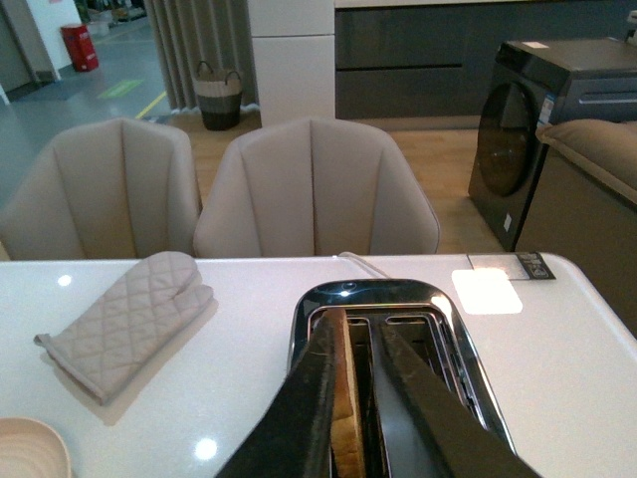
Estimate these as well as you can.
Operator: please estimate depth for the spot at column 356, row 238
Robot: Approximately 89.1 cm.
Operator: Tell me the depth offset from the spot at column 37, row 360 to the spot at column 273, row 211.
Robot: The spot at column 273, row 211 is 30.6 cm farther back.
Operator: Say the depth of the spot at column 392, row 183.
Robot: I'd estimate 82.8 cm.
